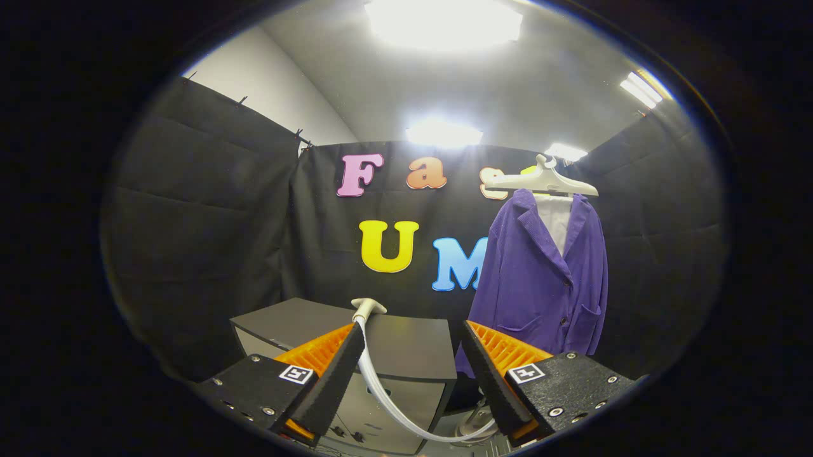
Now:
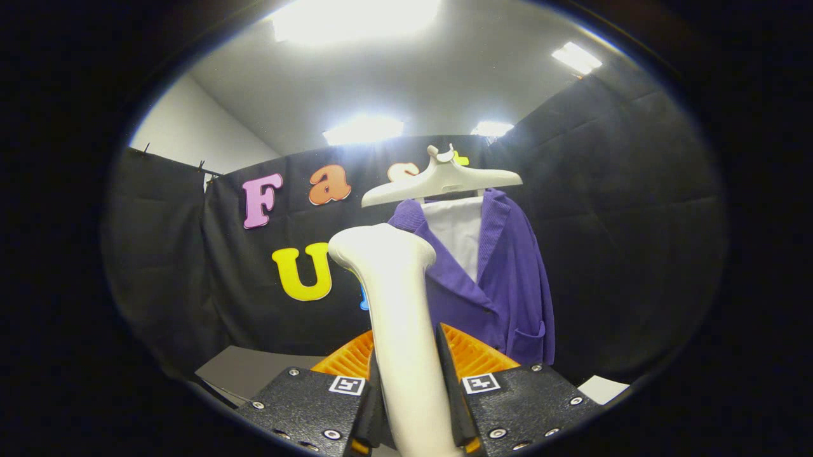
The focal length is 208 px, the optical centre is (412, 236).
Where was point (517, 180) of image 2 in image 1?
[595, 192]
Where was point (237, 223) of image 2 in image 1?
[330, 189]
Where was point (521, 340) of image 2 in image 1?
[583, 315]
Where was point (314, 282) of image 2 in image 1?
[394, 255]
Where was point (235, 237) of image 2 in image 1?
[325, 201]
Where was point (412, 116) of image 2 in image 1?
[493, 128]
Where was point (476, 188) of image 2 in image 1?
[567, 191]
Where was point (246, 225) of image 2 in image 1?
[340, 192]
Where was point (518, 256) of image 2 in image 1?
[591, 246]
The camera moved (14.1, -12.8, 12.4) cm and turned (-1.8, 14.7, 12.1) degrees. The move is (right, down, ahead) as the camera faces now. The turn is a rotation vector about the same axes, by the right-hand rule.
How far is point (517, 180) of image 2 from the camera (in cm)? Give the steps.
In image 1: (595, 192)
Lens distortion: too large to triangulate
Depth by eye ≈ 48.0 cm
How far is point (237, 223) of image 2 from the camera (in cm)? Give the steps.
In image 1: (330, 189)
Lens distortion: too large to triangulate
Depth by eye ≈ 85.7 cm
